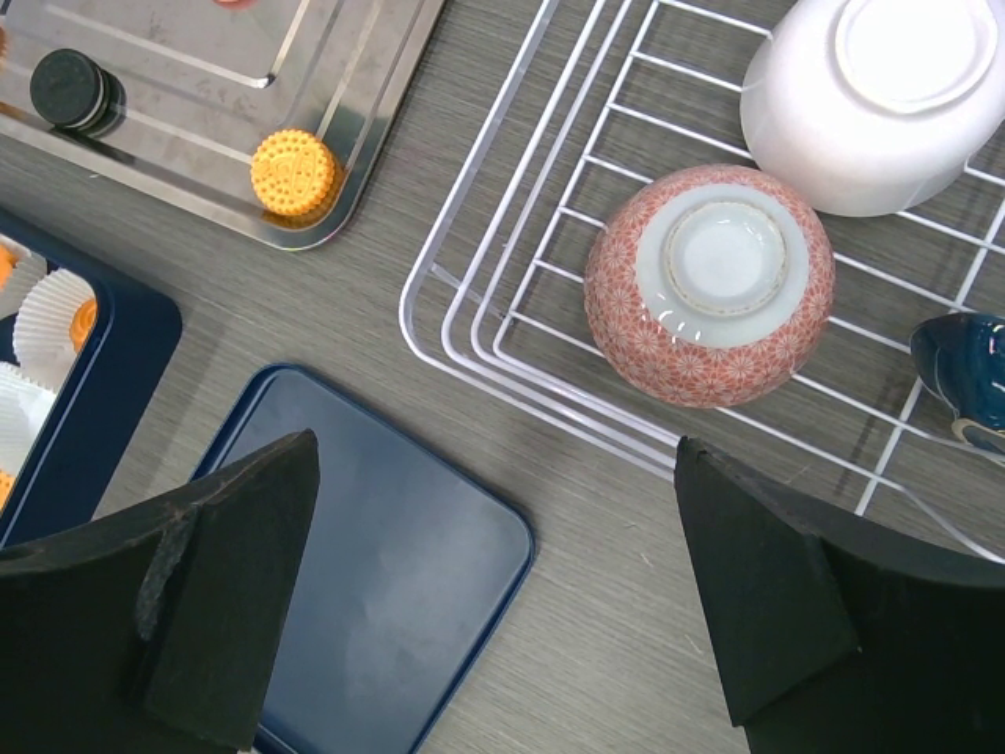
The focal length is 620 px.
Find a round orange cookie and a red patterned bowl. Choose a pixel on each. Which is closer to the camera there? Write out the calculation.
Round orange cookie: pixel (294, 172), depth ≈ 34.5 cm
Red patterned bowl: pixel (710, 274), depth ≈ 24.8 cm
Depths: 24.8 < 34.5
Answer: red patterned bowl
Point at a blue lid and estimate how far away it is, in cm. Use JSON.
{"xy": [416, 561], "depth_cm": 33.2}
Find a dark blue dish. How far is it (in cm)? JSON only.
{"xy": [958, 349], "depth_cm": 21.0}
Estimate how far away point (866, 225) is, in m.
0.311
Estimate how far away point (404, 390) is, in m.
0.340
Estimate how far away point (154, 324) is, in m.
0.341
